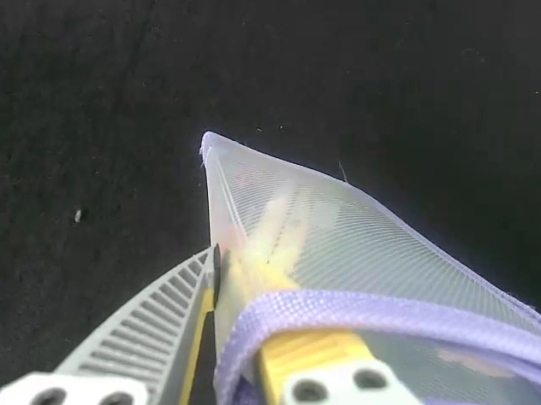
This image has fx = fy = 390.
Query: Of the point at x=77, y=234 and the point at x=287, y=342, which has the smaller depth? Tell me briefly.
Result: The point at x=287, y=342, I think.
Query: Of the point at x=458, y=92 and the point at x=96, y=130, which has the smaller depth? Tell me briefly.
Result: The point at x=96, y=130, I think.
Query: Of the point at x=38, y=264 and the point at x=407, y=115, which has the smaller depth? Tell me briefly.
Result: The point at x=38, y=264, I think.
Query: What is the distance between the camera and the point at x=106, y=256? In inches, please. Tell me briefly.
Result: Approximately 10.2 inches.
